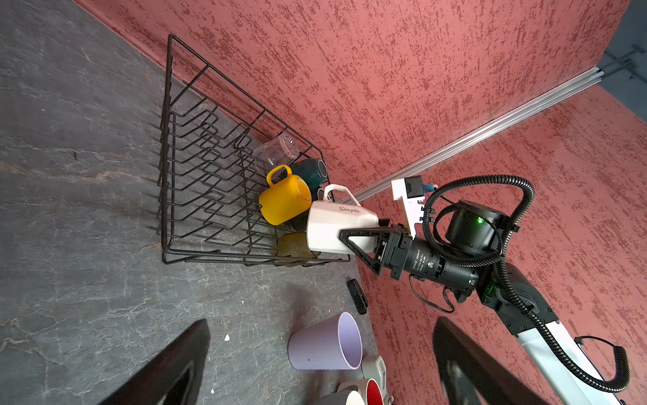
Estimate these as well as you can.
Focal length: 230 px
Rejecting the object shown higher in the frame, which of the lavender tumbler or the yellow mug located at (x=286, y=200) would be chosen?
the lavender tumbler

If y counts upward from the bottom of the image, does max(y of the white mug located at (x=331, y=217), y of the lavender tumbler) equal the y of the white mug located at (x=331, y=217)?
yes

